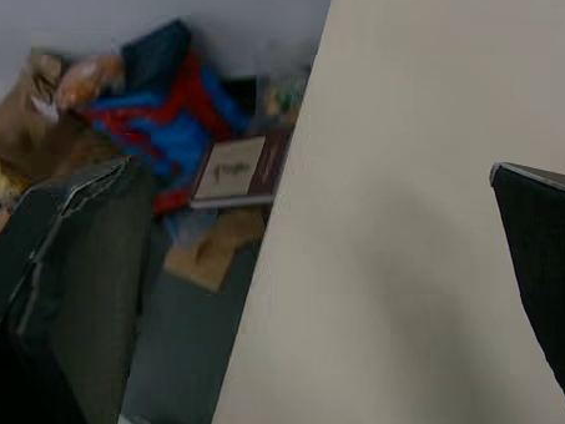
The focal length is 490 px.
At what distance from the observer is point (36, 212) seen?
6.9 cm

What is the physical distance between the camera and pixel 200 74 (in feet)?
3.031

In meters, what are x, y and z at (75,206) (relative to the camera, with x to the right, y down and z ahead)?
(-0.028, -0.001, 0.069)

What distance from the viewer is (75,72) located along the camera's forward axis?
0.914 m

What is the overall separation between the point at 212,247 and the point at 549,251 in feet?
2.964

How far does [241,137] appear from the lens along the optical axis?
958 millimetres

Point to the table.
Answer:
[474, 82]

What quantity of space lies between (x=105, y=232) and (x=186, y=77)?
0.885 metres

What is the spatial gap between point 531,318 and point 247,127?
88.4 cm

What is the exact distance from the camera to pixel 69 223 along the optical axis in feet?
0.216

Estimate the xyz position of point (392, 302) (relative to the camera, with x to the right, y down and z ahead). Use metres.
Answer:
(0.031, 0.025, 0.137)

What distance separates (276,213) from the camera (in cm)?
18.9

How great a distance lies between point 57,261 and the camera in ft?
0.205

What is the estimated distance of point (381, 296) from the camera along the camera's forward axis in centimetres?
14.1
